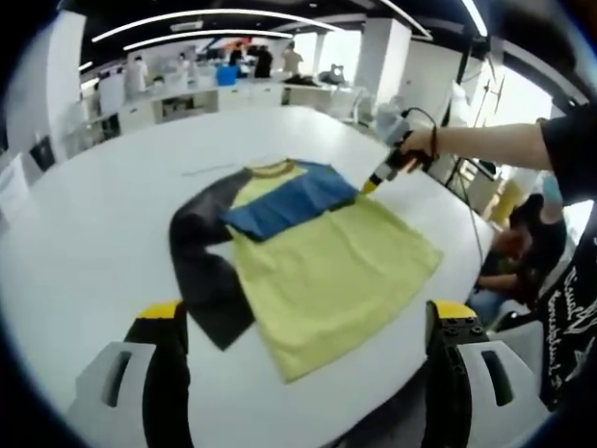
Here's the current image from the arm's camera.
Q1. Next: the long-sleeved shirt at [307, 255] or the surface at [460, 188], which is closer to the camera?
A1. Closer: the long-sleeved shirt at [307, 255]

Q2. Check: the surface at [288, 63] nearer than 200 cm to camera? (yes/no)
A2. No.

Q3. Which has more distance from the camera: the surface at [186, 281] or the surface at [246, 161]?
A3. The surface at [246, 161].

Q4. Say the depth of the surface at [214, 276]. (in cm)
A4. Around 25.9 cm.

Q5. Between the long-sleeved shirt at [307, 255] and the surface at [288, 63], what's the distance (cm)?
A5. Around 515.0 cm.

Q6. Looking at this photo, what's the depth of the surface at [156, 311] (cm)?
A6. Somewhere near 8.6 cm.

